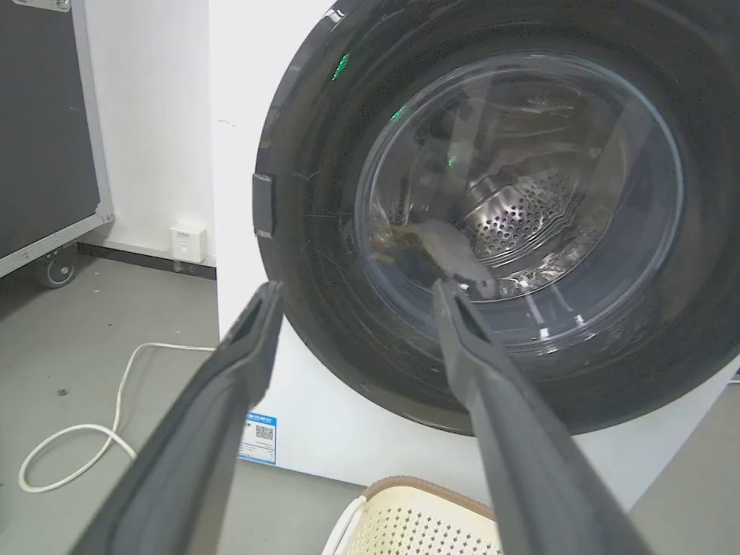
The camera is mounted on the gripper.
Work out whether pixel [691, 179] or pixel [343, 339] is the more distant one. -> It would be pixel [343, 339].
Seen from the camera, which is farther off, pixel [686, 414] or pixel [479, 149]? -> Pixel [686, 414] lies farther out.
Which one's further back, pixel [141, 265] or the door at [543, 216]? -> It's pixel [141, 265].
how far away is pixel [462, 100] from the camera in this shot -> The depth is 33.8 centimetres.
